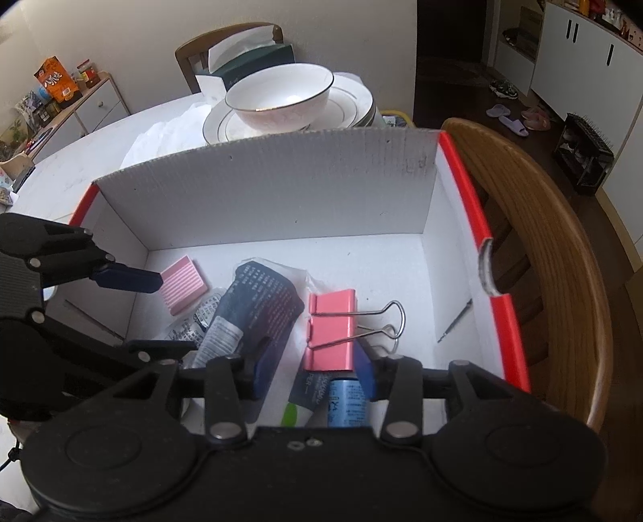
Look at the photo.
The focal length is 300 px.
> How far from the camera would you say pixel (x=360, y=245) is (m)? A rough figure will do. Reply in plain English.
From the viewpoint of this photo, pixel (x=360, y=245) is 0.26 meters away.
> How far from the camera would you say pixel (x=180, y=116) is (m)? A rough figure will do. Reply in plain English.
From the viewpoint of this photo, pixel (x=180, y=116) is 0.46 meters away.
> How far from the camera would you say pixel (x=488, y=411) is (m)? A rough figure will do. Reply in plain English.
From the viewpoint of this photo, pixel (x=488, y=411) is 0.06 meters away.
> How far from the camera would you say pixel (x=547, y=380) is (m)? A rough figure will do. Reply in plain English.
From the viewpoint of this photo, pixel (x=547, y=380) is 0.22 meters away.
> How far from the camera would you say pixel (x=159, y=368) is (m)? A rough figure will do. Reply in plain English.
From the viewpoint of this photo, pixel (x=159, y=368) is 0.08 meters away.
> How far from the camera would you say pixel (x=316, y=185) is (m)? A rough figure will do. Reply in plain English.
From the viewpoint of this photo, pixel (x=316, y=185) is 0.21 meters away.
